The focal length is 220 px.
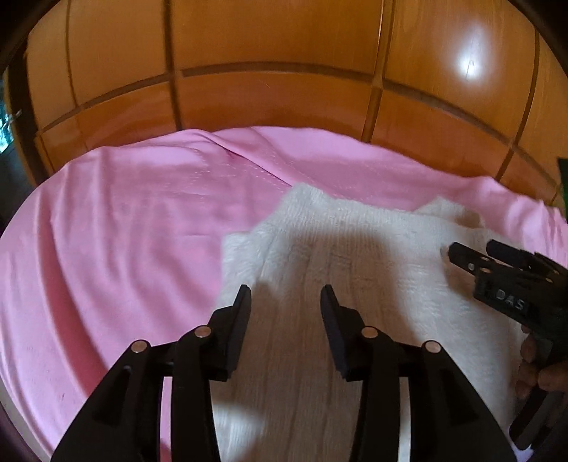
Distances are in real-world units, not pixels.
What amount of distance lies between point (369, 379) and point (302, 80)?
402 millimetres

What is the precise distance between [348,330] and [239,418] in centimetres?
8.1

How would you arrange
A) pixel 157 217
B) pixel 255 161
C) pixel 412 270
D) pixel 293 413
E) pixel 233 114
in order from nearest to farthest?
pixel 293 413 → pixel 412 270 → pixel 157 217 → pixel 255 161 → pixel 233 114

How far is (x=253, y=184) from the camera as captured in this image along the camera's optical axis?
25.8 centimetres

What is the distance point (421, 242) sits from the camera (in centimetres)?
17.6

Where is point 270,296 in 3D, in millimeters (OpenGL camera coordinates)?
(-8, -40, -143)

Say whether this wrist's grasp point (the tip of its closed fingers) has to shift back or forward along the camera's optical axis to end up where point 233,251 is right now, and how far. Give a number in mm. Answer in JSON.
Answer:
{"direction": "forward", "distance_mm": 44}

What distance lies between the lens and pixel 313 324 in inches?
5.12

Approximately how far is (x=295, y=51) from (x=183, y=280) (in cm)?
37.2

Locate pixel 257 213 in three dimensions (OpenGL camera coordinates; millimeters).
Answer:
(-27, 24, -227)

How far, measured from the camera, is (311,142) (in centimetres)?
33.0

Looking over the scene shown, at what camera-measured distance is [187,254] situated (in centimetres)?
19.2

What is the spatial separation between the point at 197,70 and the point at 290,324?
0.43 meters

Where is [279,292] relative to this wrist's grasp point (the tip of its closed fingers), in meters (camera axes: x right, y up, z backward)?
(-0.002, -0.004, -0.016)

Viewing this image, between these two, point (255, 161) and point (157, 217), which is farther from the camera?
point (255, 161)

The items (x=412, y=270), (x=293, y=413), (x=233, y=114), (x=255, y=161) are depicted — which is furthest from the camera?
(x=233, y=114)

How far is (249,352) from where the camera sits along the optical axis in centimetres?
11.5

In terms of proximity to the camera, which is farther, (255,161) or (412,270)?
(255,161)

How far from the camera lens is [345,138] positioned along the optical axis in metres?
0.34

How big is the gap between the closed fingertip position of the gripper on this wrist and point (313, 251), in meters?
0.05

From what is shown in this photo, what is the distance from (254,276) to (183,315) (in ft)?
0.23

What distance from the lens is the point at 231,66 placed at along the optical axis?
0.955ft

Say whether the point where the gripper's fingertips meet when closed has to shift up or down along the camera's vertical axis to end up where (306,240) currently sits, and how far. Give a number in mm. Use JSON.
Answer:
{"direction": "up", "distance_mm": 31}

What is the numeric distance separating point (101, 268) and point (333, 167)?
33.2 cm

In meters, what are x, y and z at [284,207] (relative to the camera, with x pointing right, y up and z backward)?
(0.001, 0.027, -0.200)

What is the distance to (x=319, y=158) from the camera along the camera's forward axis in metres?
0.32

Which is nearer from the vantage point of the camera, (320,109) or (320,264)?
(320,264)
